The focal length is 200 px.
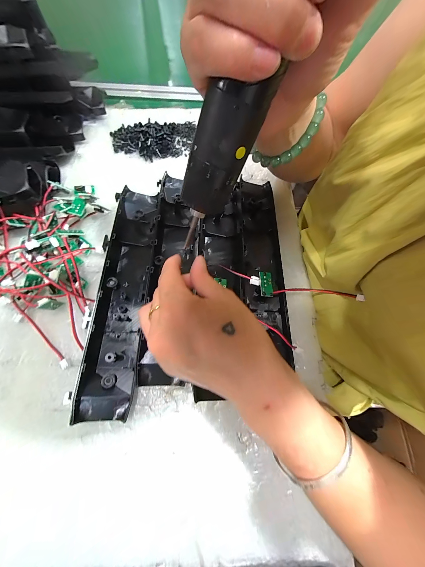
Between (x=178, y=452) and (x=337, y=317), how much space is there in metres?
0.255

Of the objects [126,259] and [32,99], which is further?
[32,99]

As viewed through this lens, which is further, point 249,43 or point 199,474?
point 199,474

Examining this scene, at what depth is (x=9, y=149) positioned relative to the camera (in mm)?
282

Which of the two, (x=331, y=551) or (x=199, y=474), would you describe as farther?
(x=199, y=474)

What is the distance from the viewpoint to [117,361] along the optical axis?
21.5cm

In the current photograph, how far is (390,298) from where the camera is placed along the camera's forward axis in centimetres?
14.5

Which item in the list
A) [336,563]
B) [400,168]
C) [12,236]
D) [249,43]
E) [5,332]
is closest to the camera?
[249,43]

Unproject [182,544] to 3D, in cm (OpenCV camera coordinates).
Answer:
(-2.7, 23.0, 17.8)

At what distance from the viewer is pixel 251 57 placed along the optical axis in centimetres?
8.2

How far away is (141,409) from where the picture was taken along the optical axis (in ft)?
0.663

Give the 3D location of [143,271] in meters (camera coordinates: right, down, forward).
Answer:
(-0.087, -0.015, 0.254)

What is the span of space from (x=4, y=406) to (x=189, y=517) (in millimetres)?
214

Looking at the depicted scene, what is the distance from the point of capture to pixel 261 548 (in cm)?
17.4

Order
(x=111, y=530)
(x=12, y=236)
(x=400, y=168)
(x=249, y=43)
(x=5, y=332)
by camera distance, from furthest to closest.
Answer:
(x=12, y=236)
(x=5, y=332)
(x=111, y=530)
(x=400, y=168)
(x=249, y=43)

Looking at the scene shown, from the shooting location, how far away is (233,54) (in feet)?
0.269

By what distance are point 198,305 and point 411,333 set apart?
14.1 centimetres

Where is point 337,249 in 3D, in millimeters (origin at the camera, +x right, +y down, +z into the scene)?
(115, -32, 187)

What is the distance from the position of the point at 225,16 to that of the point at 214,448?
0.368m

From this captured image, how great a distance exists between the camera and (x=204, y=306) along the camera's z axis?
0.129 metres

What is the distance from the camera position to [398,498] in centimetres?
12.0

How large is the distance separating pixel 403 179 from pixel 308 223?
17.5cm
